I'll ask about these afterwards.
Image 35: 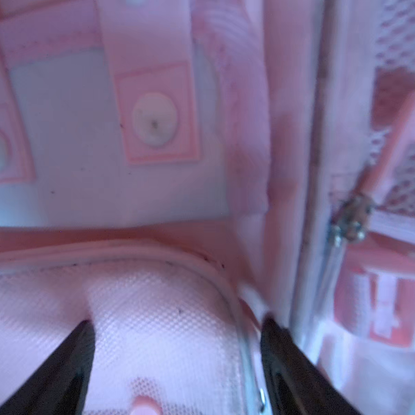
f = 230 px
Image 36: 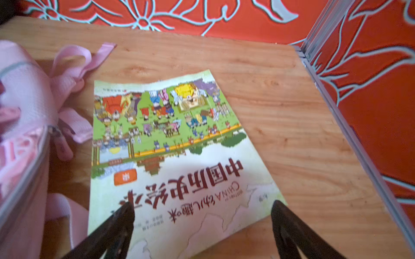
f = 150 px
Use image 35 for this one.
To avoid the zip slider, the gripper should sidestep left.
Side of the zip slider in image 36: left.
